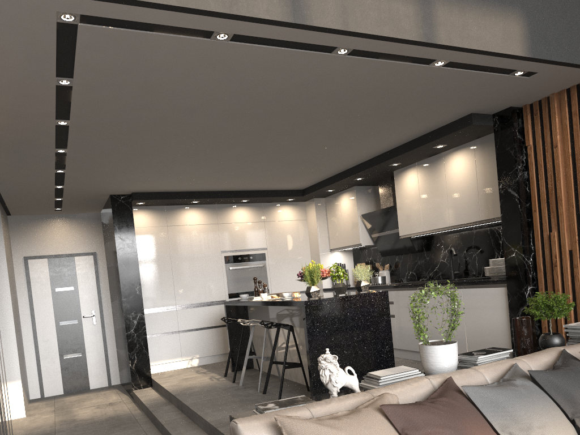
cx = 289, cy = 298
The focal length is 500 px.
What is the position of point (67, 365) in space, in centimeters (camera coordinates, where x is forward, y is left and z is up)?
(733, 329, -99)

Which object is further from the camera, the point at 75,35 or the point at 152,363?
the point at 152,363

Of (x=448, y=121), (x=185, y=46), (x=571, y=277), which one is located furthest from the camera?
(x=448, y=121)

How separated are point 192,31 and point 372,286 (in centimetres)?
441

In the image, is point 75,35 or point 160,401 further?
point 160,401

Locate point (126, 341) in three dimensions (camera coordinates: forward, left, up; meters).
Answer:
(6.40, 2.11, -0.56)

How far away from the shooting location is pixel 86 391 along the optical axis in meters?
7.31

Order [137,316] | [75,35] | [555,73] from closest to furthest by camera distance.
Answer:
[75,35], [555,73], [137,316]

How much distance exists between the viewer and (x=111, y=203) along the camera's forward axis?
248 inches

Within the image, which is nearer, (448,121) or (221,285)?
(448,121)

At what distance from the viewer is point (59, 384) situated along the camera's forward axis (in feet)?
23.9

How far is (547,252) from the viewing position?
14.0ft

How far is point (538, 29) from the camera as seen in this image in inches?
130

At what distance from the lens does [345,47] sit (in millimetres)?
2847

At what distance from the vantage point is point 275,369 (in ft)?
19.1

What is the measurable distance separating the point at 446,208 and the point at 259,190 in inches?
108

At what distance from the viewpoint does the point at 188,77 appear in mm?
3046

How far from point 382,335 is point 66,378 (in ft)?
16.5

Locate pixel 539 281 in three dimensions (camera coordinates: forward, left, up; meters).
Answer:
(4.36, -2.20, 0.15)

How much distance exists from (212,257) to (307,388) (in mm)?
3070

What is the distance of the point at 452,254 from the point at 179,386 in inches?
142

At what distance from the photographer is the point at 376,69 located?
3215mm

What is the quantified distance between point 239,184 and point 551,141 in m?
3.71
